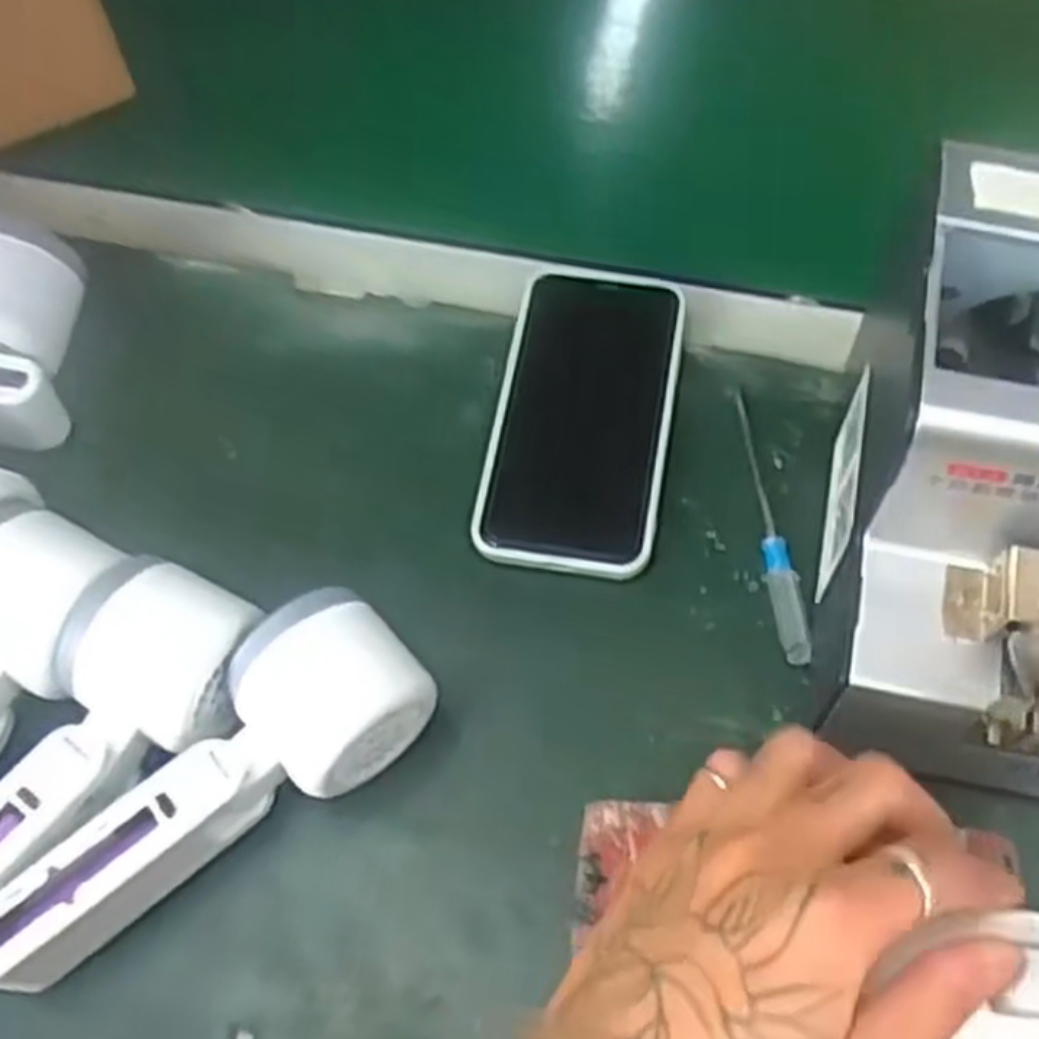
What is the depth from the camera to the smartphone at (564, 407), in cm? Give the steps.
Edge pixels: (602, 273), (556, 572)
True size across the line of sight ≈ 13.0 cm
Size in pixels = √((602 - 556)² + (572 - 273)²) = 303 px
Focal length ≈ 1120 px
Depth = focal length · true size / size in pixels = 1120 · 13.0 / 303 = 48.1 cm
